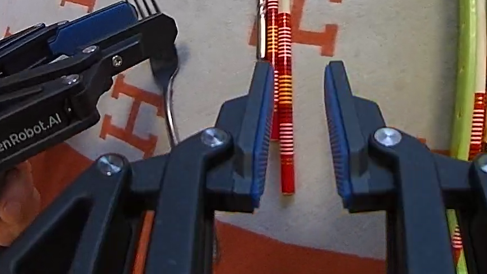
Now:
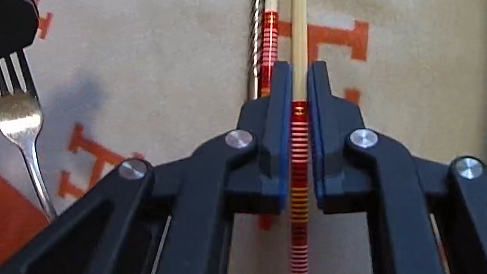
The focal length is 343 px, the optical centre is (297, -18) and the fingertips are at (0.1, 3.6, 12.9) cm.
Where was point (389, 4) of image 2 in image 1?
out of view
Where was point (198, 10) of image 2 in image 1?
out of view
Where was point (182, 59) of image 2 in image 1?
[204, 11]
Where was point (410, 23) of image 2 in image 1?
out of view
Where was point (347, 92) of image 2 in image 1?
[327, 27]
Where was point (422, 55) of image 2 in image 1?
out of view
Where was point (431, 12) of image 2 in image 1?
out of view
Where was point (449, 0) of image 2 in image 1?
out of view
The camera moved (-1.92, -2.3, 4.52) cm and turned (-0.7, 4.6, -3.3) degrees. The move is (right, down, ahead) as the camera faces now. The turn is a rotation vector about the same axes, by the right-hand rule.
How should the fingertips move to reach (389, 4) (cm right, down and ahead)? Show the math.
In image 1: out of view, so can't triangulate
Depth by eye ~ 14.2 cm
Right of the camera = (x - centre x) * depth / focal length = (389 - 297) * 14.2 / 343 = 3.8 cm
Down from the camera = (y - centre y) * depth / focal length = (4 - (-18)) * 14.2 / 343 = 0.9 cm
Offset = (right, down, depth) - fingertips = (3.8, 0.9, 14.2) - (0.1, 3.6, 12.9) = (3.7, -2.7, 1.3) cm
If I closed now, would that point be between the fingertips? no
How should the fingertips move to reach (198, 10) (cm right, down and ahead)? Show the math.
In image 1: out of view, so can't triangulate
Depth by eye ~ 15.3 cm
Right of the camera ~ -4.6 cm
Down from the camera ~ 1.3 cm
Offset = (right, down, depth) - fingertips = (-4.6, 1.3, 15.3) - (0.1, 3.6, 12.9) = (-4.7, -2.3, 2.4) cm
If I closed now, would that point be between the fingertips? no
